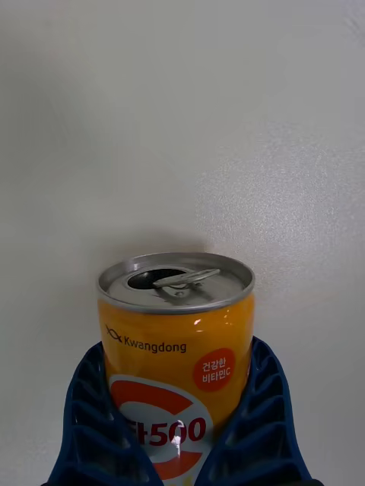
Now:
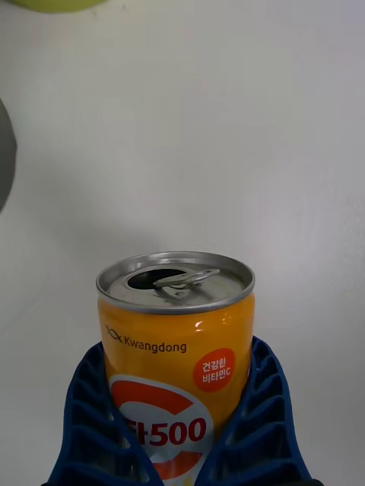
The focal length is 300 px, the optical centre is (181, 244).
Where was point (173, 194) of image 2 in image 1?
[131, 135]
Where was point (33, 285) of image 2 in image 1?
out of view
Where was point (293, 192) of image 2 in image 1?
[322, 146]
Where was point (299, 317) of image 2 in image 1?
[308, 333]
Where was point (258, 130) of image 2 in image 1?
[278, 33]
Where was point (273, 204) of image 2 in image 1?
[289, 163]
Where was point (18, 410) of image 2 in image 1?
out of view
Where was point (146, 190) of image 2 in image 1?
[85, 125]
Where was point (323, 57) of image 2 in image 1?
out of view
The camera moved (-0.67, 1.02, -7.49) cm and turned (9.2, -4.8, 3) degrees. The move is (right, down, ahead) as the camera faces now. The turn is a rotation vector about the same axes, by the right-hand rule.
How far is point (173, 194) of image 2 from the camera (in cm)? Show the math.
In image 1: (131, 135)
Lens distortion: small
Corrected for the turn = (131, 135) rotated by (-9.2, 4.8, -3) degrees = (154, 190)
Shift in x = 154 − 173 = -19 px
Pixels from centre = 154 − 181 = -27 px
Depth = (focal length × move right − pixels from centre × move ahead) ÷ shift = (300 × (-0.67) − (-27) × (-7.49)) ÷ (-19) = (-201 − 202.23) ÷ (-19) = -403.23 ÷ (-19) = 21.2 cm
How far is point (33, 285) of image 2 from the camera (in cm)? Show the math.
In image 1: out of view, so can't triangulate
Depth ≈ 21.4 cm
